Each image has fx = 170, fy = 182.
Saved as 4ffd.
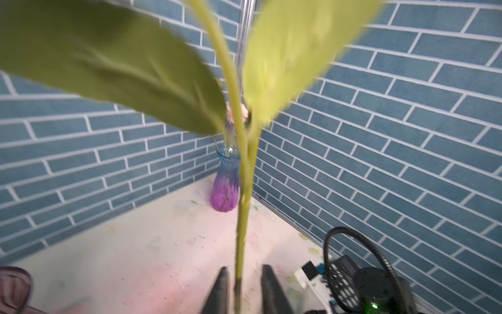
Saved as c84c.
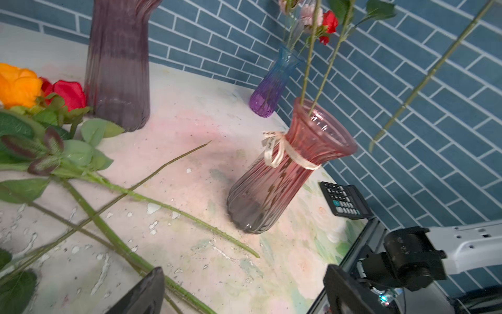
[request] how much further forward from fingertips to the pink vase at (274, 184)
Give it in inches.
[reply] 6.6in
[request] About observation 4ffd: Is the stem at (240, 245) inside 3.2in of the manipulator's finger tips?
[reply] yep
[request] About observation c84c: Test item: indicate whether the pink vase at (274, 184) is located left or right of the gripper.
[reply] right
